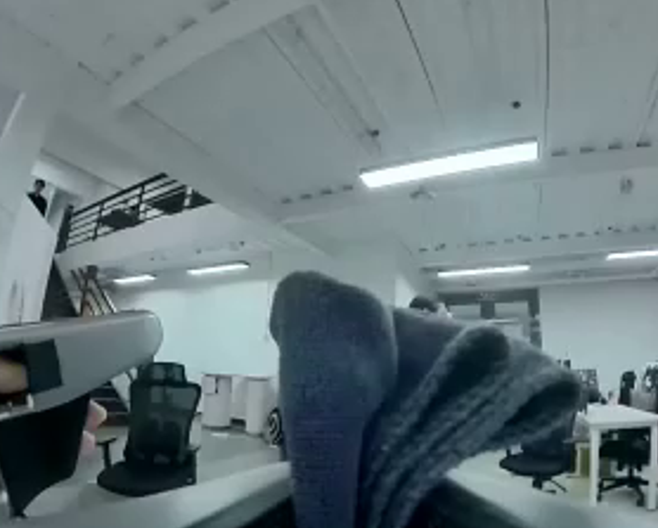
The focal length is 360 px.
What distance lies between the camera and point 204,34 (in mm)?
1674

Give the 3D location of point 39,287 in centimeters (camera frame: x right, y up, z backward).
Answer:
(-316.2, -20.4, -333.8)

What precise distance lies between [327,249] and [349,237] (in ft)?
1.046

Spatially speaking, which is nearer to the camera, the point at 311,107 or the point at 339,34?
the point at 339,34

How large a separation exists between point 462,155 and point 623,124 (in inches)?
52.06

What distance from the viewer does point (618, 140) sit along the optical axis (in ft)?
7.195

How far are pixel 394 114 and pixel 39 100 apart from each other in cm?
225.7

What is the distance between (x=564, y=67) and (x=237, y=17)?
1.798 meters

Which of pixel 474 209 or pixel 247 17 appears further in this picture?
pixel 474 209

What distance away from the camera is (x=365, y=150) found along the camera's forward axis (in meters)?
2.776

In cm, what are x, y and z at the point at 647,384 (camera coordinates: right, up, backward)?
(372.1, -135.7, -315.0)

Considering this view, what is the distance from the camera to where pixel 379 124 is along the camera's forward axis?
8.085 feet

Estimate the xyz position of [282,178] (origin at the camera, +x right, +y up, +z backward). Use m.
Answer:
(-0.428, 0.790, -3.283)

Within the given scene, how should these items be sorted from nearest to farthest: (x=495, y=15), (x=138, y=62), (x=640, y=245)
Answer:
(x=495, y=15) → (x=138, y=62) → (x=640, y=245)

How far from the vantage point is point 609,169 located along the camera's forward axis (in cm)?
227.3

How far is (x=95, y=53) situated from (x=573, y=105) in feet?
9.926

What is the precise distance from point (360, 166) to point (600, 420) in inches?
112.61

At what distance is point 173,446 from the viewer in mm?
2037

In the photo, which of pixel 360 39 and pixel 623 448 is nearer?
pixel 360 39

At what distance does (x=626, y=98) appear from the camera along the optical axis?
1.794 meters

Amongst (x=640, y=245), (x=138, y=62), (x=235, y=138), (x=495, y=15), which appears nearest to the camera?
(x=495, y=15)

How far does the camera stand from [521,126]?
228.2 cm

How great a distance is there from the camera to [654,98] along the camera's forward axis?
1.717m
